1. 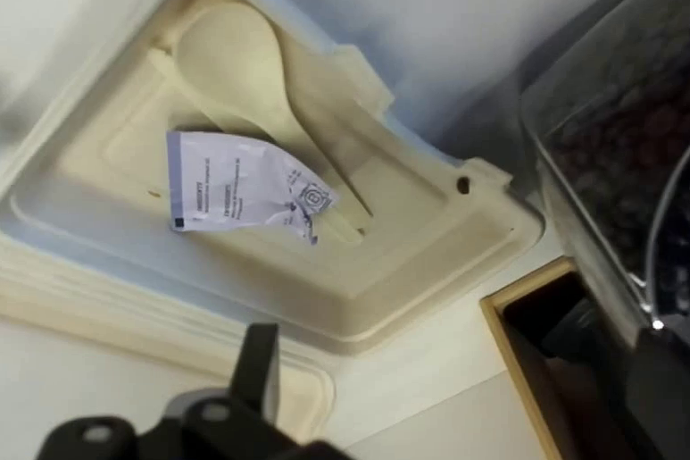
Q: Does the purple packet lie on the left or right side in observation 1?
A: Left
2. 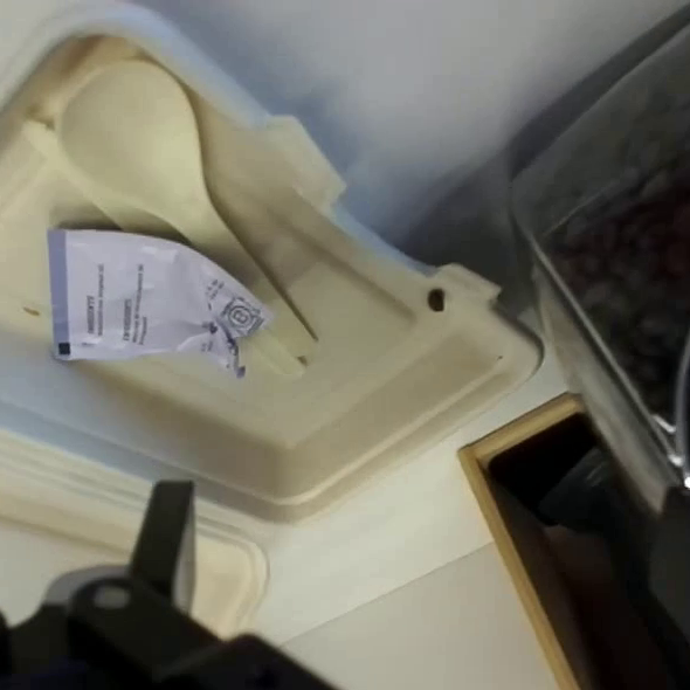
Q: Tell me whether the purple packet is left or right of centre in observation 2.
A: Left
